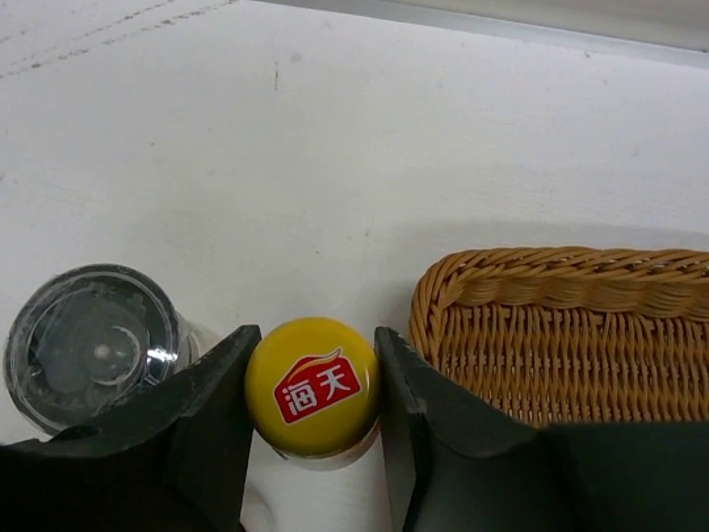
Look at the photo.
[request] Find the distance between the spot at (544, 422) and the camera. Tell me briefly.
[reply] Looks like 29.3 cm.
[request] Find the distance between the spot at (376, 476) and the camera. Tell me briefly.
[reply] Looks like 28.7 cm.
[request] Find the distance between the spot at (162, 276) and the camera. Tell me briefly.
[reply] Looks like 31.7 cm.
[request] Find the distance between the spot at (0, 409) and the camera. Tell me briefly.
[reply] Looks like 28.8 cm.
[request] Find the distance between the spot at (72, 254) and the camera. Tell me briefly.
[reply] Looks like 31.9 cm.
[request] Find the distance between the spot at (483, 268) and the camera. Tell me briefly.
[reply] Looks like 26.4 cm.
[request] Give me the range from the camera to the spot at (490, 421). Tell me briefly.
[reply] Looks like 7.9 cm.
